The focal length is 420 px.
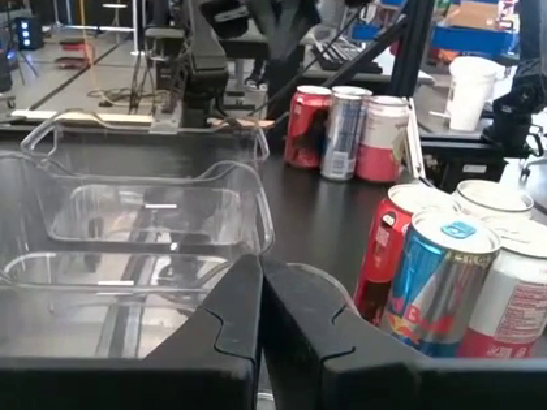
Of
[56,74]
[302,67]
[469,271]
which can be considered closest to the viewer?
[469,271]

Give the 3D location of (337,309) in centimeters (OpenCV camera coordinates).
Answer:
(1.1, 1.8, 7.4)

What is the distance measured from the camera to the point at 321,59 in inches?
47.31

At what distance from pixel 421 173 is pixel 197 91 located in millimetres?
403

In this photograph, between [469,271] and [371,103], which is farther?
[371,103]

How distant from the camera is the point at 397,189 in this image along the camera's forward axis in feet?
1.125

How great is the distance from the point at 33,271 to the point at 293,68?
89.8 cm

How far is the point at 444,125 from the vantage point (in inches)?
157.53

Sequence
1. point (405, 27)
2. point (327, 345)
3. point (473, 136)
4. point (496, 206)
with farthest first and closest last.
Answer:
point (473, 136)
point (405, 27)
point (496, 206)
point (327, 345)

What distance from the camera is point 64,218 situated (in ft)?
1.489

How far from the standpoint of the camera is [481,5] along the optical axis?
14.430ft

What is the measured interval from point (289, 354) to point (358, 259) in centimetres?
39.9

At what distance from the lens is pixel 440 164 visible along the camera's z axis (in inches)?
33.45

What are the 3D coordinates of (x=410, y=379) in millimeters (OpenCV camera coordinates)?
(13, 16, 41)

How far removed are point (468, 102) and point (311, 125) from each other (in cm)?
362.6

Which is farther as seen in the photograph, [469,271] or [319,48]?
[319,48]

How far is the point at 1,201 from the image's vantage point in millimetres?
374

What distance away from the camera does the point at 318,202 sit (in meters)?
0.584

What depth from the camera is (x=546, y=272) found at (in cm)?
27.2

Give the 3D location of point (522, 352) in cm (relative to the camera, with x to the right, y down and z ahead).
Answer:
(16.4, 9.7, 29.8)

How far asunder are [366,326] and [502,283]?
0.803 feet

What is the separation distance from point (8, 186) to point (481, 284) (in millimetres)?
399

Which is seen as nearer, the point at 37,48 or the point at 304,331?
the point at 304,331
